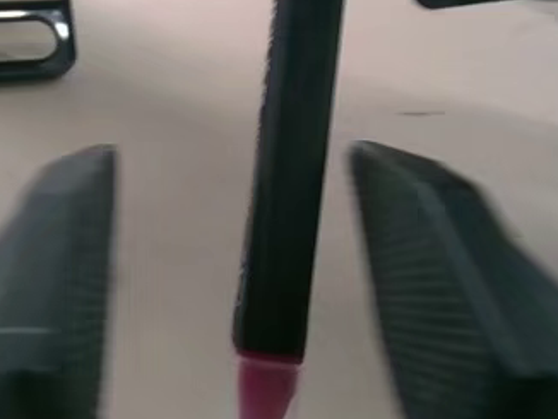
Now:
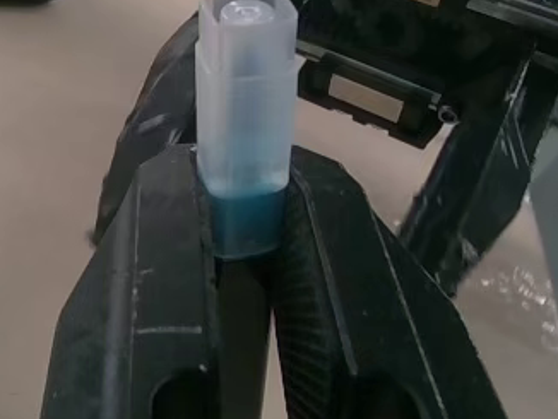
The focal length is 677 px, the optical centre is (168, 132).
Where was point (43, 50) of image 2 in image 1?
[48, 123]
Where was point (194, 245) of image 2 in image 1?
on the gripper
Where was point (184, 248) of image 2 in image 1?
on the gripper
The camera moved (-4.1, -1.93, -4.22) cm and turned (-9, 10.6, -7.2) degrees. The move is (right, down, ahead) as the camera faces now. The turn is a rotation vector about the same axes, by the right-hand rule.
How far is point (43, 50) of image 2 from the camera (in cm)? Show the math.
In image 1: (48, 123)
Lens distortion: small
Without the rotation = (48, 123) rotated by (9, -10.6, 7.2) degrees = (-81, -12)
Disparity in x = -81 − 43 = -124 px
Pixels from centre = -81 − 168 = -249 px
Depth = (focal length × move right − pixels from centre × move ahead) / disparity = (677 × (-4.1) − (-249) × (-4.22)) / (-124) = (-2775.7 − 1050.78) / (-124) = -3826.48 / (-124) = 30.9 cm
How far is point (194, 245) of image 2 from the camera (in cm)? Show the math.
In image 1: it moves with the camera, so can't triangulate
Estimated depth ≈ 6.8 cm
